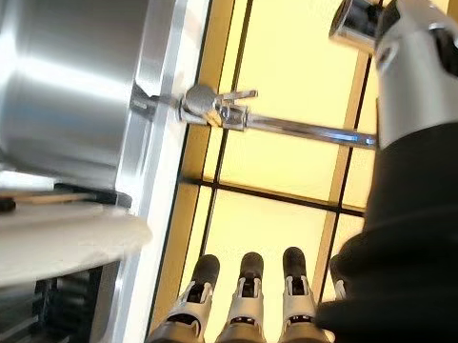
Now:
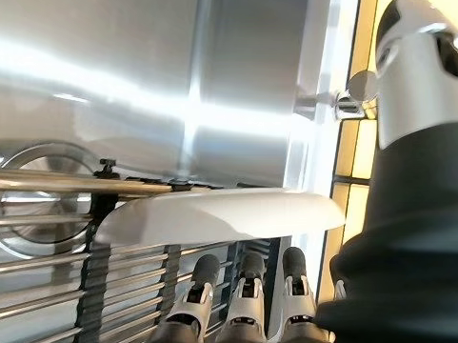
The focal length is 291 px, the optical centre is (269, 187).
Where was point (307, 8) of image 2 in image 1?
[148, 0]
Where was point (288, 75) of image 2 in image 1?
[124, 67]
